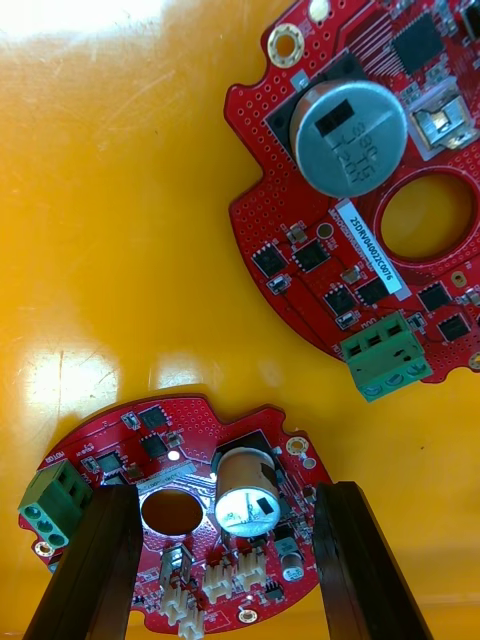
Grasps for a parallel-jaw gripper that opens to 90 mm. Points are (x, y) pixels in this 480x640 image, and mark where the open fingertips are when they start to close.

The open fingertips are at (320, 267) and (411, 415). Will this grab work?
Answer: Yes

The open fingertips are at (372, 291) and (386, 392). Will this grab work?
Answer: Yes

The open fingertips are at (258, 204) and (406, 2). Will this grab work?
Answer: Yes

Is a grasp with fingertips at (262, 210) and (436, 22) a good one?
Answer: Yes

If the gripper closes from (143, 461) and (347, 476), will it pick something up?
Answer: Yes

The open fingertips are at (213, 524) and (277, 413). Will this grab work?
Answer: Yes

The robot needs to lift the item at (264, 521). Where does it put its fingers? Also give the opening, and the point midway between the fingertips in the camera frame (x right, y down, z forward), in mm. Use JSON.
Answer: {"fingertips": [[175, 474], [317, 471]], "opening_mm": 38, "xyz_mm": [4, 44, 105]}

